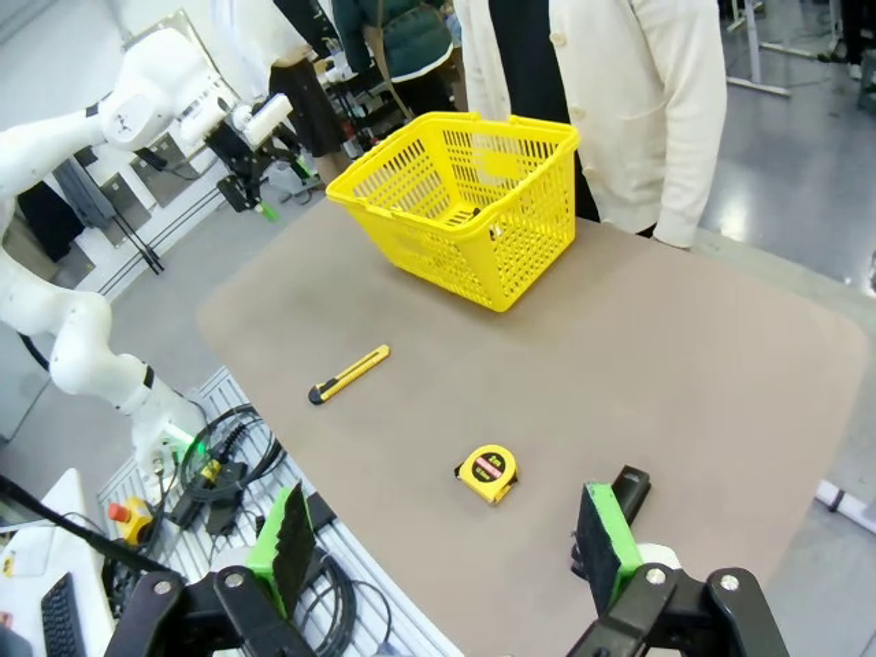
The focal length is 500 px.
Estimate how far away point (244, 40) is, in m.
2.092
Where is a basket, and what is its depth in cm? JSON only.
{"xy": [463, 197], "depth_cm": 91.2}
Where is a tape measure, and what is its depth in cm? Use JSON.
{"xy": [487, 471], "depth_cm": 53.4}
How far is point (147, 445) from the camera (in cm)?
91.3
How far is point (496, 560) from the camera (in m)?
0.484
